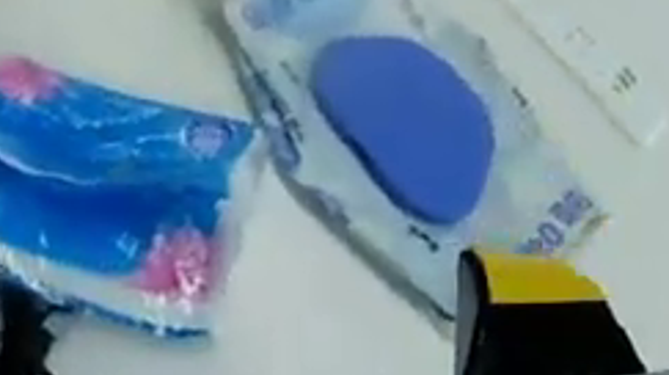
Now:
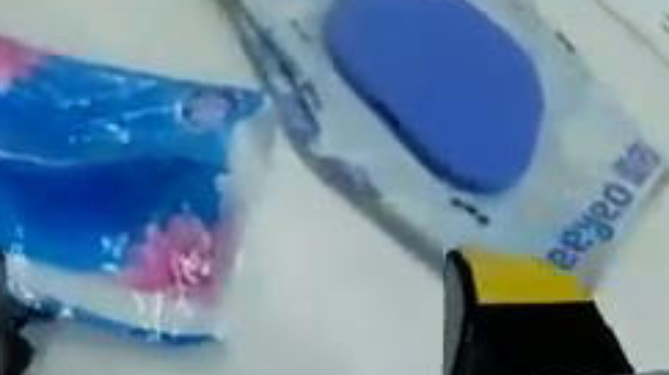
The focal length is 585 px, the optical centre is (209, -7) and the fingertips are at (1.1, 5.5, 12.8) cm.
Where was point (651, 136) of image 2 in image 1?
[587, 185]
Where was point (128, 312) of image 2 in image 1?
[137, 309]
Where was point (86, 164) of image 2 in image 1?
[108, 183]
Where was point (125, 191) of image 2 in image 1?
[138, 208]
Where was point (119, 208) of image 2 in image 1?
[132, 220]
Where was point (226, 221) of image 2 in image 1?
[222, 236]
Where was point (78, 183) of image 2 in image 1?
[99, 199]
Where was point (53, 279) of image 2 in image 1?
[74, 279]
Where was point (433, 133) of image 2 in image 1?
[398, 170]
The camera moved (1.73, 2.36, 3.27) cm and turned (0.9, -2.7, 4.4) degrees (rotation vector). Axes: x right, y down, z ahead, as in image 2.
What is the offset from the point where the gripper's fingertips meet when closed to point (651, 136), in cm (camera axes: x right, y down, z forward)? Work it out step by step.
In image 1: (587, 185)
Lens distortion: too large to triangulate
Depth ≈ 19.4 cm
Right of the camera ≈ 19.1 cm
Down from the camera ≈ 6.2 cm
Offset = (right, down, depth) - fingertips = (19.1, 6.2, 19.4) - (1.1, 5.5, 12.8) = (18.0, 0.7, 6.6) cm
Between the fingers? no
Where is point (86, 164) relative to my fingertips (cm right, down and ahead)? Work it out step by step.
In image 1: (108, 183)
Lens distortion: small
With the camera's turn undone = (108, 183) rotated by (-0.9, 2.7, -4.4) degrees = (151, 198)
Parallax in x = 151 - 86 = 65 px
Pixels from centre = 151 - 209 = -58 px
Depth = (focal length × move right - pixels from centre × move ahead) / parallax = (585 × 1.73 - (-58) × 3.27) / 65 = (1012.05 - (-189.66)) / 65 = 1201.71 / 65 = 18.5 cm
Right of the camera ≈ -4.1 cm
Down from the camera ≈ 5.7 cm
Offset = (right, down, depth) - fingertips = (-4.1, 5.7, 18.5) - (1.1, 5.5, 12.8) = (-5.2, 0.2, 5.7) cm
Between the fingers? no
